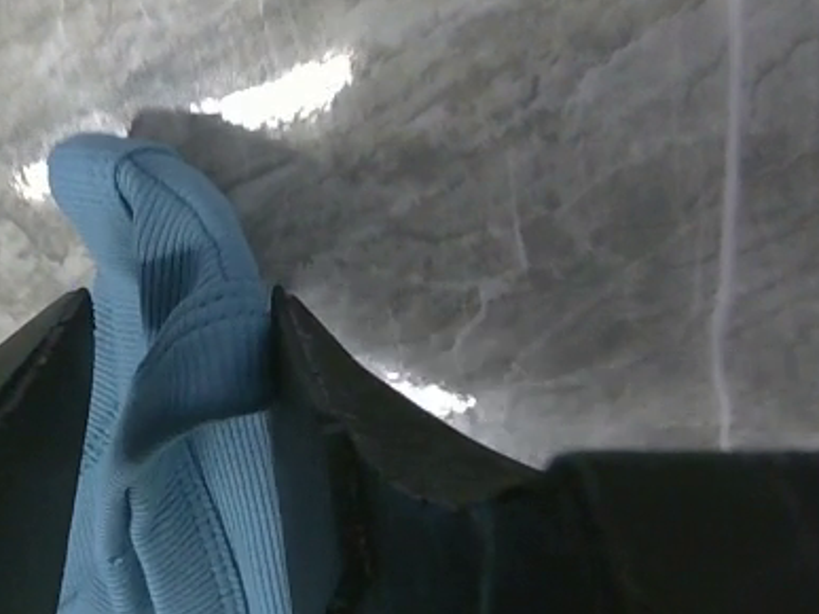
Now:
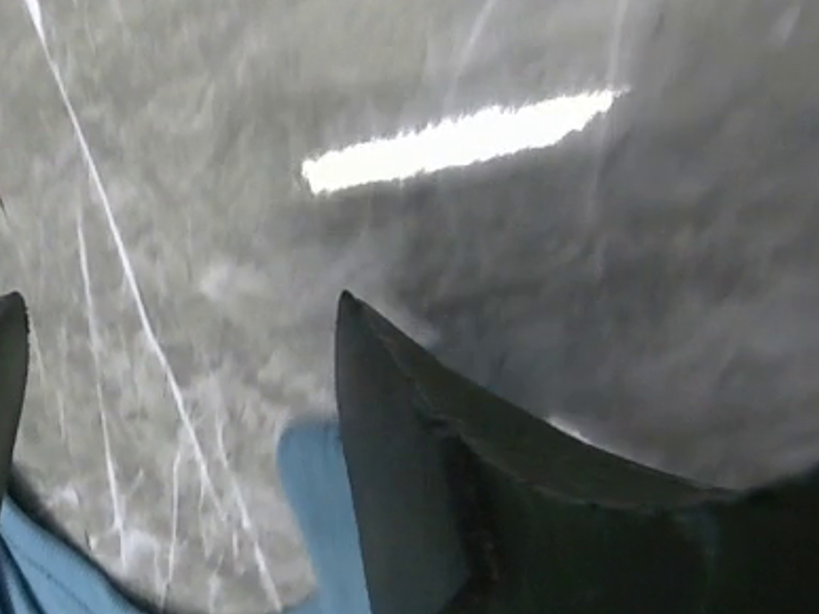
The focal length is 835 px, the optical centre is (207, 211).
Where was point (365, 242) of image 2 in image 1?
[62, 31]
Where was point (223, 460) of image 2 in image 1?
out of view
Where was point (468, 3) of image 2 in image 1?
out of view
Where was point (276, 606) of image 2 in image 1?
hidden
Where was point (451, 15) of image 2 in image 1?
out of view
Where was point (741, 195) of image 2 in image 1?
out of view
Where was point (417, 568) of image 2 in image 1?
on the gripper
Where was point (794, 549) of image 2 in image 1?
on the gripper
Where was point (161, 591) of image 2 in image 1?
out of view
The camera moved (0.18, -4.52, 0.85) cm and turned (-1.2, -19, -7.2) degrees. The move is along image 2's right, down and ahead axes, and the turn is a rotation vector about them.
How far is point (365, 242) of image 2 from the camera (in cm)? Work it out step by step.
Same point in image 1: (62, 31)
Lens distortion: small
Without the rotation = (62, 31) rotated by (1.2, 19, 7.2) degrees = (366, 13)
Shift in y = 13 - 242 = -229 px
Pixels from centre = 13 - 211 = -198 px
Depth = (focal length × move down - pixels from centre × move ahead) / shift = (835 × (-4.52) - (-198) × 0.85) / (-229) = (-3774.2 - (-168.3)) / (-229) = -3605.9 / (-229) = 15.7 cm
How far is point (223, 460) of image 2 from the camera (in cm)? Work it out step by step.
Same point in image 1: out of view, so can't triangulate
Estimated depth ≈ 19.5 cm
